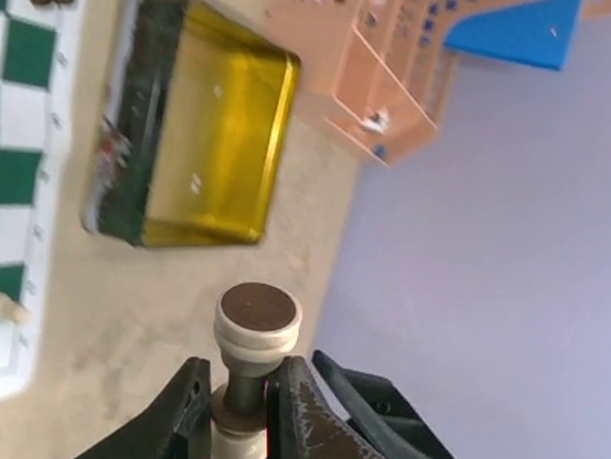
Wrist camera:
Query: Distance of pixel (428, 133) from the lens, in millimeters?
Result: Close to 845 millimeters.
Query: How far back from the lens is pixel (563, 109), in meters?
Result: Somewhere near 0.839 meters.
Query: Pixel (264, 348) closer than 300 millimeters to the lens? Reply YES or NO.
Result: YES
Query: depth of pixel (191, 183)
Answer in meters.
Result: Estimated at 0.558 meters.
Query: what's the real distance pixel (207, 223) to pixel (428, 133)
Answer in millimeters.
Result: Approximately 374 millimeters.
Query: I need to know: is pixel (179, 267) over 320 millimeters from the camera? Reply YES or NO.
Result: YES
